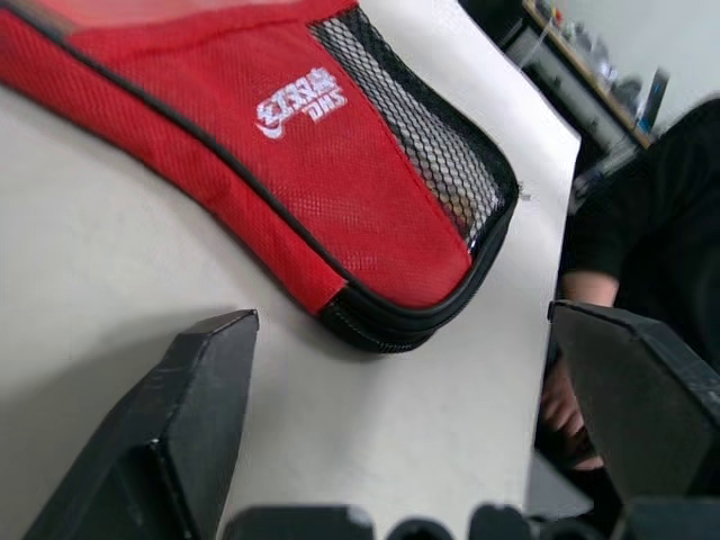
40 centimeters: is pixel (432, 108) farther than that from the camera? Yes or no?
No.

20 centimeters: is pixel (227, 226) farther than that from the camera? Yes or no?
No.

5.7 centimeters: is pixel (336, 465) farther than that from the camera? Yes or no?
Yes.

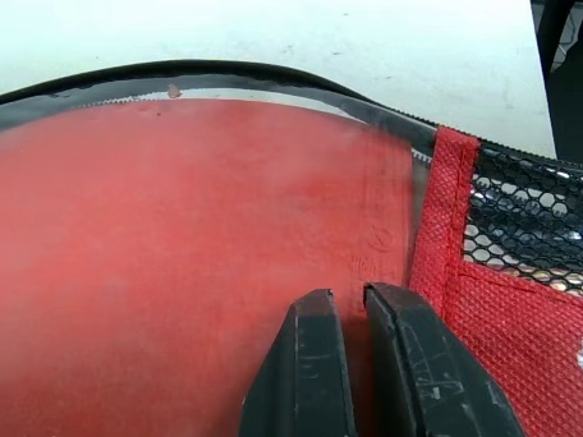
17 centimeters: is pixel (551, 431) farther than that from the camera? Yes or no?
No.

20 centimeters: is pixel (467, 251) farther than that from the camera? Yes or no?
No.

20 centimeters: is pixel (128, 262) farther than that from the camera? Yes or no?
No.

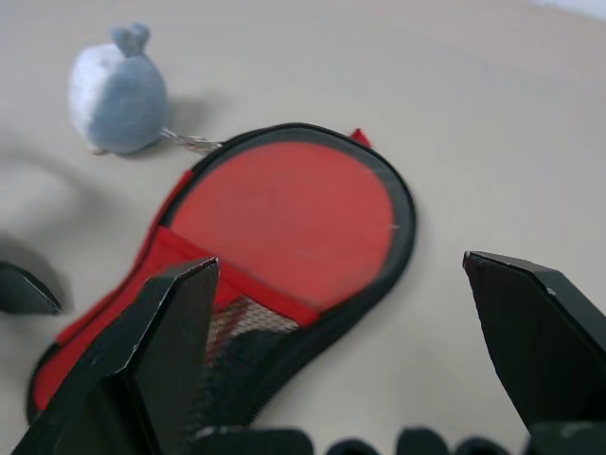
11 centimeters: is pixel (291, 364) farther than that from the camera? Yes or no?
Yes.

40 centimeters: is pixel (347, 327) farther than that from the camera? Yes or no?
No.

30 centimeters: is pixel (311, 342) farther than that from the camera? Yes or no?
No.

